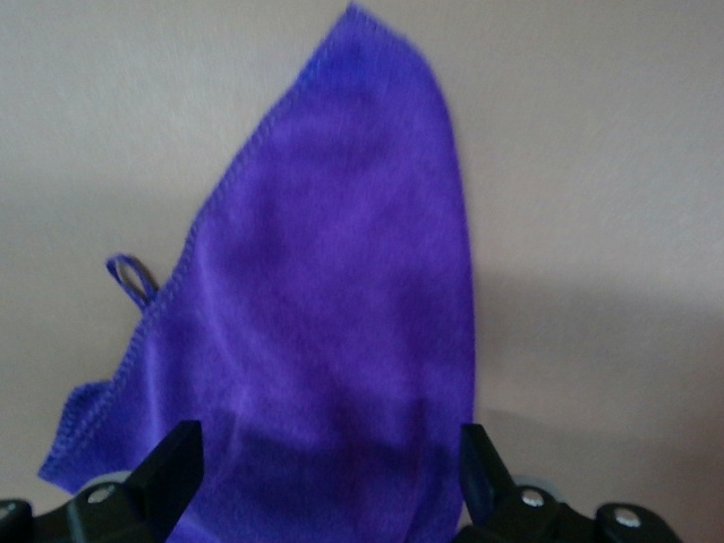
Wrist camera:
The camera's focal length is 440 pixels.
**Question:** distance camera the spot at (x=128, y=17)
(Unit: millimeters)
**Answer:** 156

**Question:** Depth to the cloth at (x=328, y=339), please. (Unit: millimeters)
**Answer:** 161

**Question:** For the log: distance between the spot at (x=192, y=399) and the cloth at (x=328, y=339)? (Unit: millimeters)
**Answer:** 59

